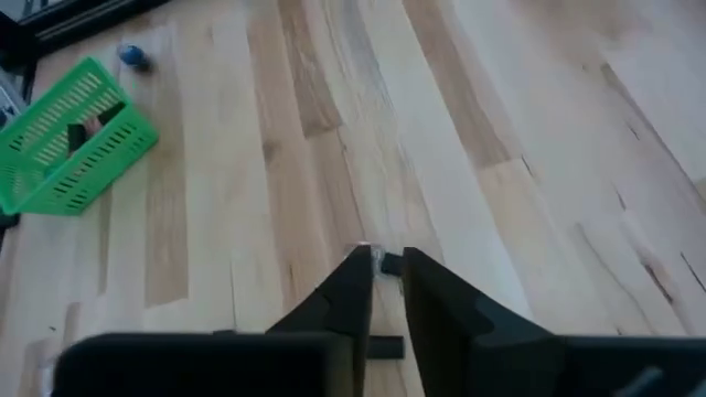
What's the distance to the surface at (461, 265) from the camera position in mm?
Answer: 262 millimeters
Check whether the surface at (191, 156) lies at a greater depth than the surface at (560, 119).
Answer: yes
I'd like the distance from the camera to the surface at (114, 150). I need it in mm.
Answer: 359 millimeters
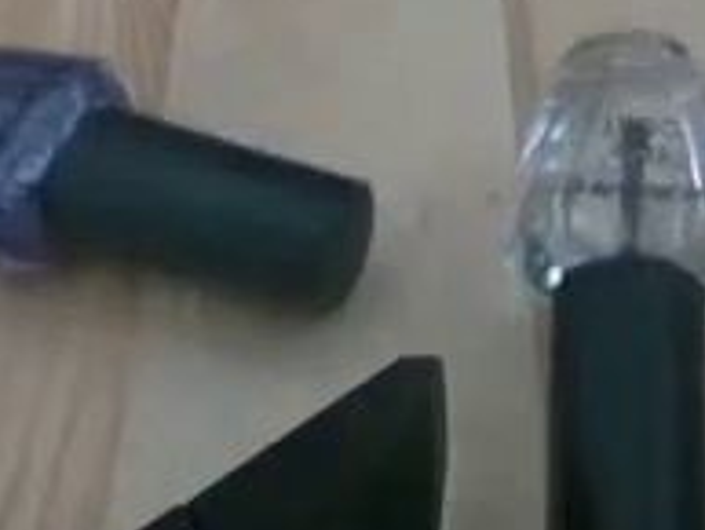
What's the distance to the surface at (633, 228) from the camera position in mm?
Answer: 126 millimeters
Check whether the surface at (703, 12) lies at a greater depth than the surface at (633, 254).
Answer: yes
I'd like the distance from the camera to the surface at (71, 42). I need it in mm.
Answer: 164 millimeters
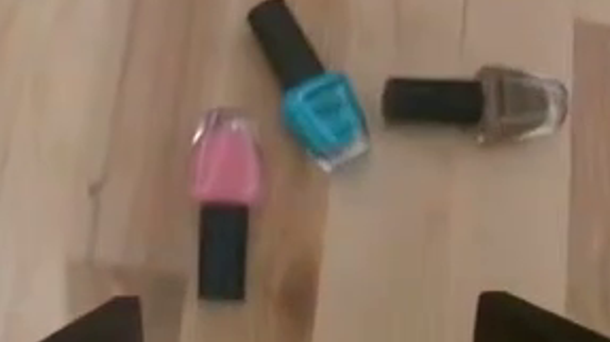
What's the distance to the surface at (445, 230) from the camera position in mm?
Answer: 247 millimeters
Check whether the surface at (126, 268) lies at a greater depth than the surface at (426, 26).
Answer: no
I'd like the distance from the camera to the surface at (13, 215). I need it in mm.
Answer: 223 millimeters
